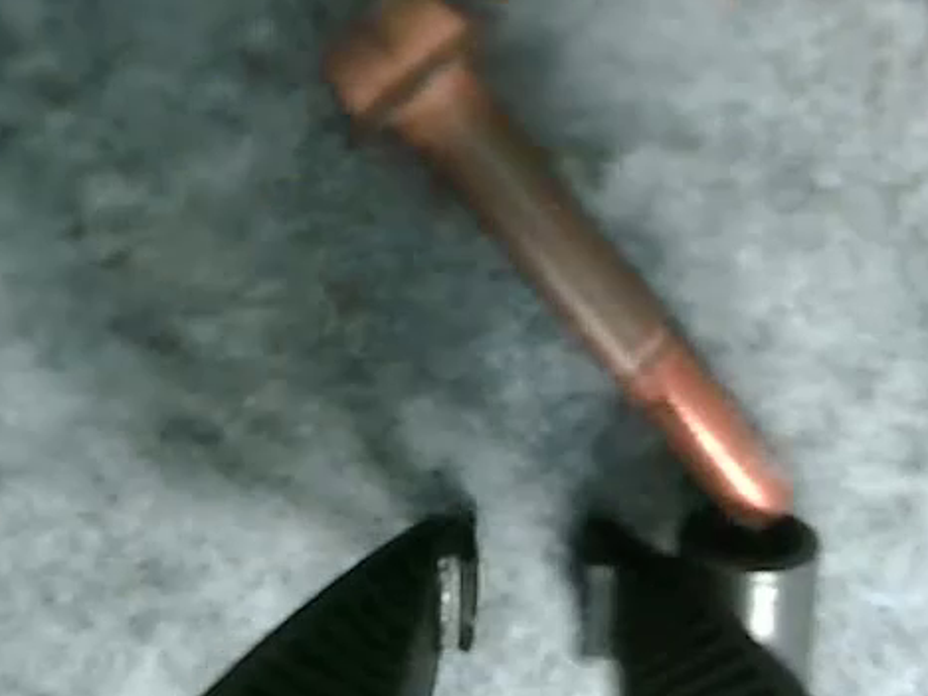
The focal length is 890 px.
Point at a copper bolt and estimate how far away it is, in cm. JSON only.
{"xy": [402, 76], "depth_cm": 8.2}
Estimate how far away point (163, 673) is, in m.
0.12
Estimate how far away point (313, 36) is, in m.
0.09
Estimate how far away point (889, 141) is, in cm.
9.5
